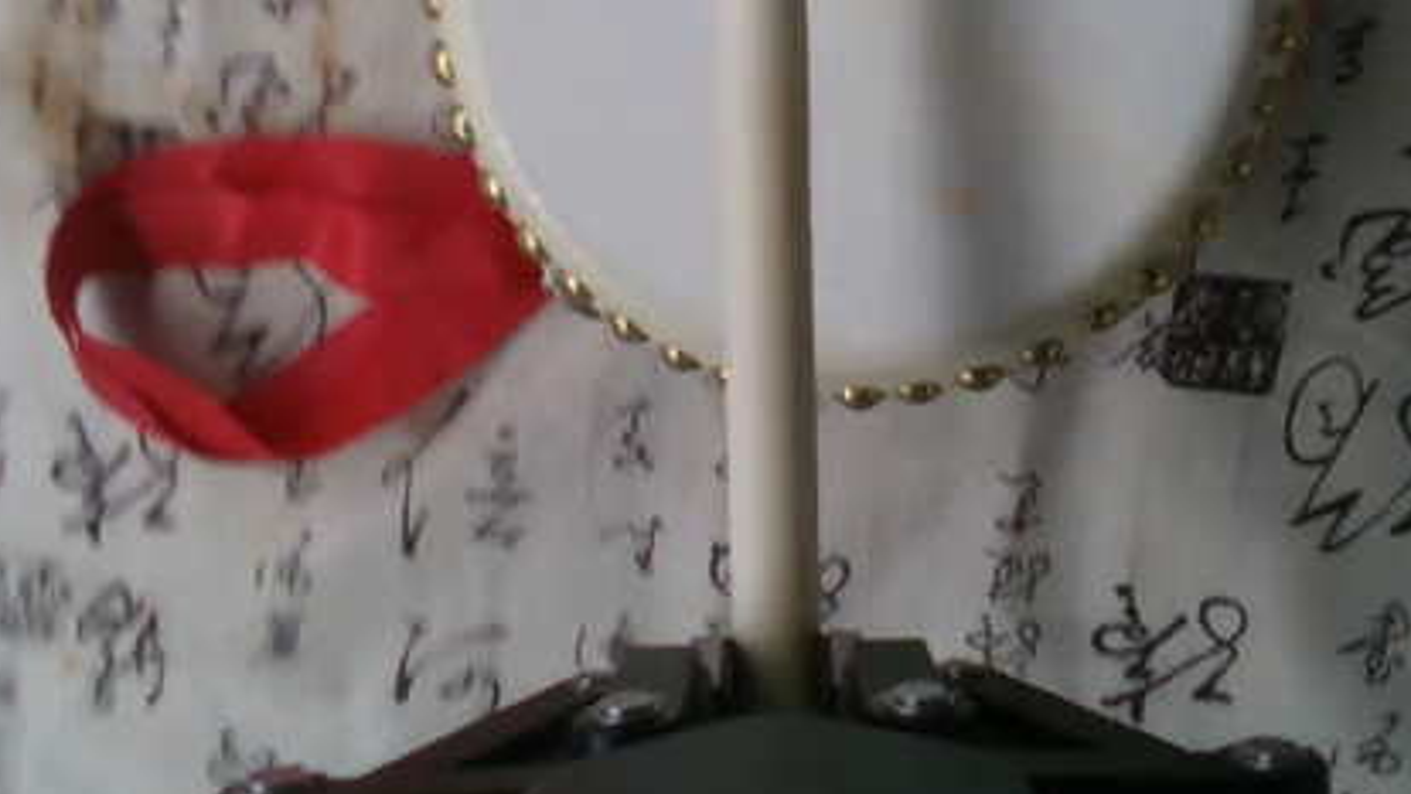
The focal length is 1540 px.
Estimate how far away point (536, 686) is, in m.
0.44
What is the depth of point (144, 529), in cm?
44.8
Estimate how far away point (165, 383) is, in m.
0.41
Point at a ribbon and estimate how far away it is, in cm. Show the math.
Location: (356, 206)
Edge pixels: (220, 143), (364, 430)
Span in the image = √((364 − 220)² + (430 − 143)²) = 321 px
True span ≈ 8.6 cm
Distance = focal length × true span / span in the image = 1540 × 8.6 / 321 = 41.3 cm
